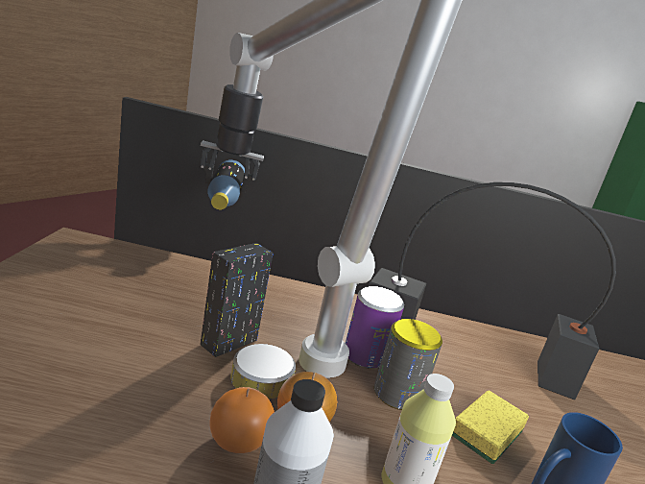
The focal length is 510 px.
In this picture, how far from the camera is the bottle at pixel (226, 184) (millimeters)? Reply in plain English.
990 millimeters or so.
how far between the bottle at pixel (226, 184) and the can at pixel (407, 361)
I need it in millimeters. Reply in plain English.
Best guess: 512 millimeters.
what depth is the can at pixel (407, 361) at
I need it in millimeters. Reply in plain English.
The camera is 675 millimeters from the can at pixel (407, 361).
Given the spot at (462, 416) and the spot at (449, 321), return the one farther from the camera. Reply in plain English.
It would be the spot at (449, 321).
